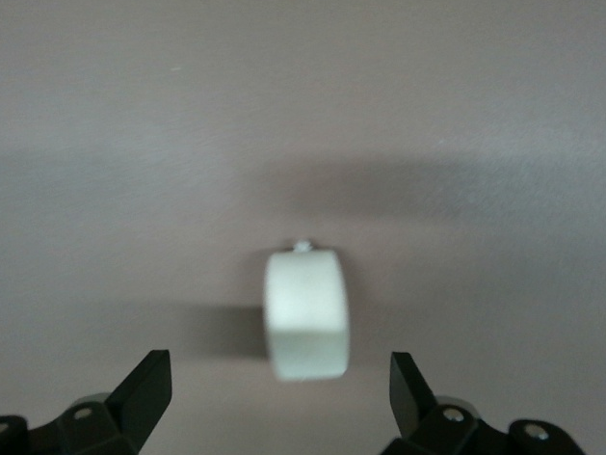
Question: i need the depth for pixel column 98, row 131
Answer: about 18.6 centimetres

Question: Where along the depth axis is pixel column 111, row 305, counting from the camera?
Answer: about 19.8 centimetres

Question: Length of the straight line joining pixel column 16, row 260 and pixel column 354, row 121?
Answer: about 18.9 centimetres

